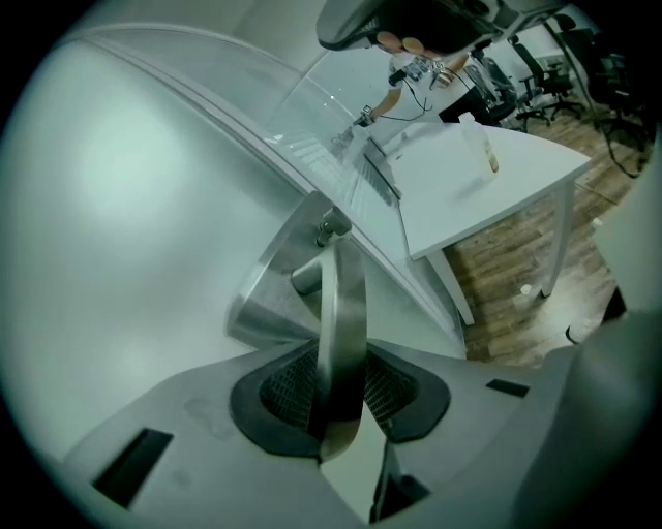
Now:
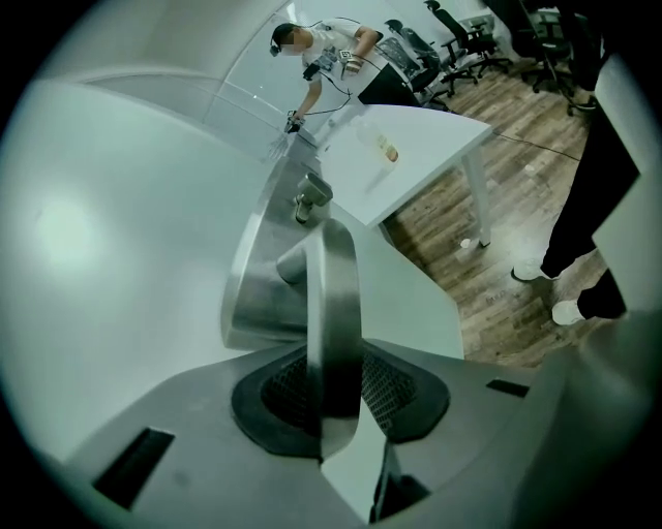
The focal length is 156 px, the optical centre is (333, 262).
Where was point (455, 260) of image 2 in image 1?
[512, 306]
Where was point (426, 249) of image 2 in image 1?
[483, 287]
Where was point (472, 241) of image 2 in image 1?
[533, 288]
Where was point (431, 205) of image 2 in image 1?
[495, 240]
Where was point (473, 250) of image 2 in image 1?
[532, 299]
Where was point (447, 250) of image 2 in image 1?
[505, 293]
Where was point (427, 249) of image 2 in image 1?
[484, 287]
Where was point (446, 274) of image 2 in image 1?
[499, 319]
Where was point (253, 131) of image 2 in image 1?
[333, 119]
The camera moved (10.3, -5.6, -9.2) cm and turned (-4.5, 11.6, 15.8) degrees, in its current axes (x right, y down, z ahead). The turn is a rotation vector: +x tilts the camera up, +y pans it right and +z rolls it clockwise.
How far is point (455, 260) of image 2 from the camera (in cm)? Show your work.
Same point in image 1: (512, 306)
Lens distortion: too large to triangulate
Depth by eye ≈ 84.3 cm
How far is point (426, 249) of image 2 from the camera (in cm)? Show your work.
Same point in image 1: (483, 287)
Lens distortion: too large to triangulate
Depth by eye ≈ 102.2 cm
